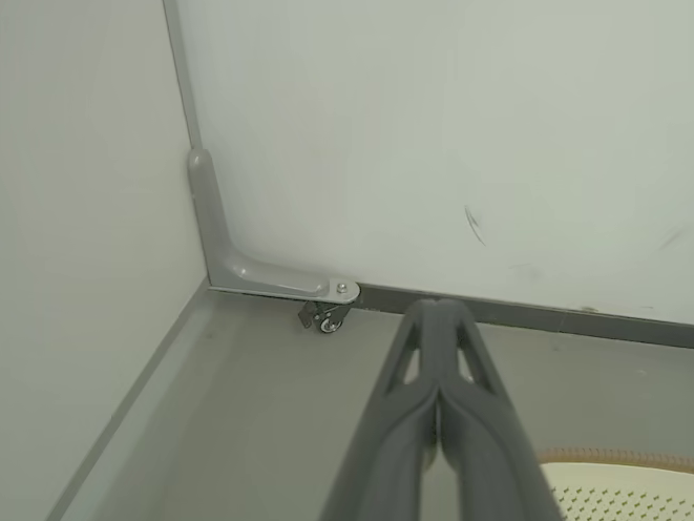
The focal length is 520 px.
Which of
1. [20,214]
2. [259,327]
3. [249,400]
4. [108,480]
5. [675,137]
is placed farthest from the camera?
[259,327]

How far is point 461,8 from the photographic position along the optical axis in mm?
494

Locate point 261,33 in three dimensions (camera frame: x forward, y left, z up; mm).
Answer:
(561, 89, 241)

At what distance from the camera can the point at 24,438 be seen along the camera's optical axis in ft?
1.502

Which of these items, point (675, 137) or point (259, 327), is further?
point (259, 327)

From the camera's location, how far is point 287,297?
72.6cm

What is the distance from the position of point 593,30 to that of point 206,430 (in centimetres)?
61.5

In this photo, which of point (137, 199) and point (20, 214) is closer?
point (20, 214)

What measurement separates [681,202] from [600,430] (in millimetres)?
303

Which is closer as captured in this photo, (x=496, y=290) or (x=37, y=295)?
(x=37, y=295)

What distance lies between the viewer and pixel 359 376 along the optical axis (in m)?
0.690

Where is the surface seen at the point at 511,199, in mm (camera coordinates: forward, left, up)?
(619, -205, 76)

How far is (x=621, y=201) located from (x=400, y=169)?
0.903 ft

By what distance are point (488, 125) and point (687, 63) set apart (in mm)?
216

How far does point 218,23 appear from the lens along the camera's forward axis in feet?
1.852

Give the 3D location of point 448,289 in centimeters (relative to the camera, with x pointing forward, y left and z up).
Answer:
(73.6, -14.8, -4.3)

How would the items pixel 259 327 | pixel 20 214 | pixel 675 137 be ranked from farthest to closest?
1. pixel 259 327
2. pixel 675 137
3. pixel 20 214

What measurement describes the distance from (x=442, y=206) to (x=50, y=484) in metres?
0.484

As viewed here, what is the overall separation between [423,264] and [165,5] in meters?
0.426

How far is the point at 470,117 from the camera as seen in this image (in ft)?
1.848

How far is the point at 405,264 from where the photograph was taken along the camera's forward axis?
2.379 feet

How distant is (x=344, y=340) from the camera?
2.422 ft

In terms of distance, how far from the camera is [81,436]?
1.728 ft
